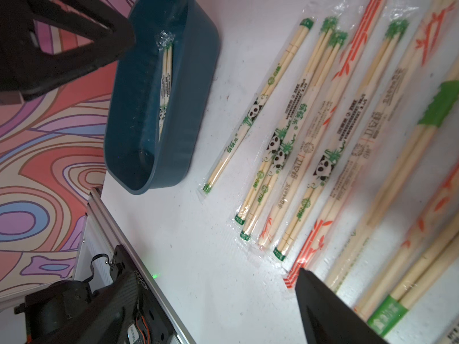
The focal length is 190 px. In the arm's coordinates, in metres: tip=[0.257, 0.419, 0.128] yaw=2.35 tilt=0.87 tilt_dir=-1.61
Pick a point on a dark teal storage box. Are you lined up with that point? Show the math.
Dark teal storage box: at (146, 162)
Spot straight below the gripper: (295, 243)
Offset right in the picture: about -0.245 m
Offset up in the picture: about 0.095 m
Picture right, in the arm's axes = (cos(yaw), sin(yaw)) = (cos(2.35), sin(2.35)) = (-0.703, 0.711)
Picture up, in the arm's axes = (-sin(yaw), cos(yaw)) = (-0.711, -0.703)
Move = offset right * picture right + offset up * picture up = -0.245 * (-0.703, 0.711) + 0.095 * (-0.711, -0.703) = (0.105, -0.241) m
New position = tip + move = (0.257, 0.419) + (0.105, -0.241) = (0.362, 0.178) m
Length of the move = sqrt(0.105^2 + (-0.241)^2) = 0.263 m
Lined up (within 0.02 m)? 0.263 >= 0.02, so no
